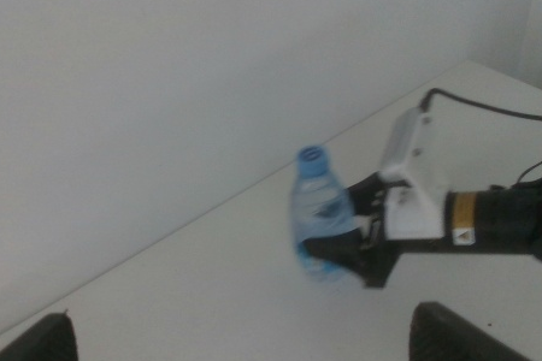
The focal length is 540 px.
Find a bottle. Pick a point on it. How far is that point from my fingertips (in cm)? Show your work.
Where the fingertips would meet: pixel (243, 350), depth ≈ 11.9 cm
Bottle: pixel (319, 202), depth ≈ 51.1 cm
Ahead = object depth - fingertip depth = 51.1 - 11.9 = 39.2 cm
Right of the fingertips ≈ 8.5 cm
Down from the fingertips ≈ -3.6 cm
Total distance = sqrt(ahead^2 + right^2 + down^2) = sqrt(39.2^2 + 8.5^2 + (-3.6)^2) = 40.3 cm
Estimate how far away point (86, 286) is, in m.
0.71
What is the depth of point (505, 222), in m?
0.43
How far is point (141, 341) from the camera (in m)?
0.63
